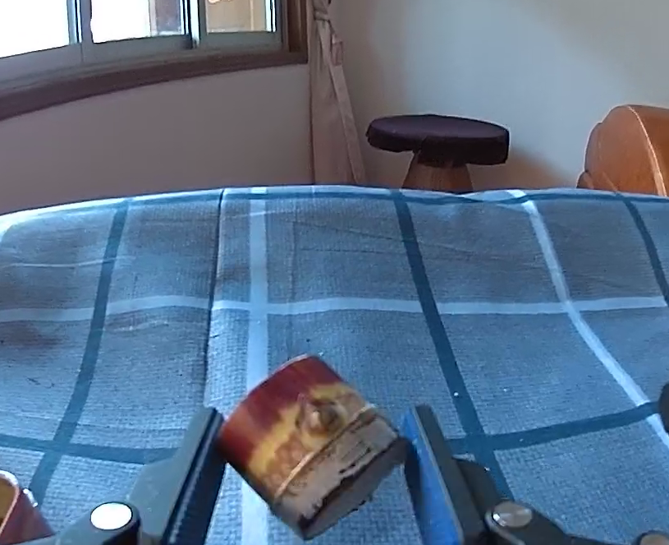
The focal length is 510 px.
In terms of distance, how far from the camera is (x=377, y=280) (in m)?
0.320

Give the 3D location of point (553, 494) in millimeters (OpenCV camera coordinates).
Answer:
(96, 94, 187)

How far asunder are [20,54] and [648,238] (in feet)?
4.386

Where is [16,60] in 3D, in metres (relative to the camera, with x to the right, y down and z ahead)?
(-0.787, -0.543, 0.994)

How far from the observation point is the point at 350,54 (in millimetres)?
2388

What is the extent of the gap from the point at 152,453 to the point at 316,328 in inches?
4.71

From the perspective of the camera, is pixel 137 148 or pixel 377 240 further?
pixel 137 148

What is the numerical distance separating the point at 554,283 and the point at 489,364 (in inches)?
3.99

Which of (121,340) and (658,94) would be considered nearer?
(121,340)

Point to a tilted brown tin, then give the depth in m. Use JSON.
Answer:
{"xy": [311, 462], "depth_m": 0.092}

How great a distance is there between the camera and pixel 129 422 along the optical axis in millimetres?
228

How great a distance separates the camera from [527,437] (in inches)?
8.63

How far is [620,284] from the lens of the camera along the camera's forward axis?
0.335 m

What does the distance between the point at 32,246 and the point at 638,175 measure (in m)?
1.364

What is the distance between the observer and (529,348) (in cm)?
28.2

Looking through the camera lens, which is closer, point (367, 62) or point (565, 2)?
point (565, 2)

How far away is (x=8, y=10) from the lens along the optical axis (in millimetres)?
962

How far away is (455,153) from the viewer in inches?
74.83
